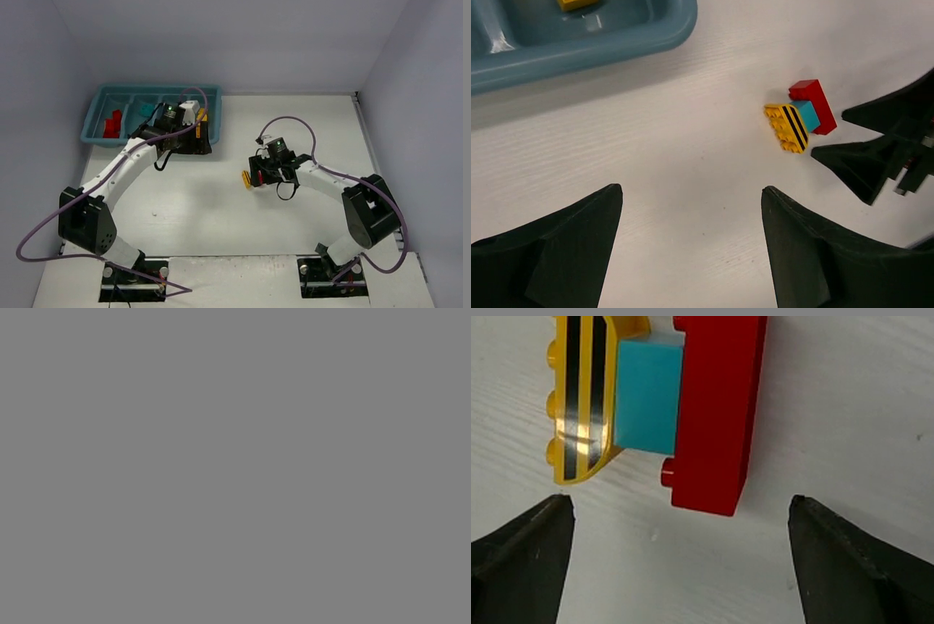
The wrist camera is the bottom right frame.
how far sideways is the red brick @ (x=719, y=401) from the tool tip
Answer in centimeters. Number only. Count right as positive.
1.1
Is the gap between the fingertips and the teal brick @ (x=648, y=397) smaller than 7cm?
yes
The red brick @ (x=719, y=401) is how far from the camera? Answer in centimeters. Number only.
14.0
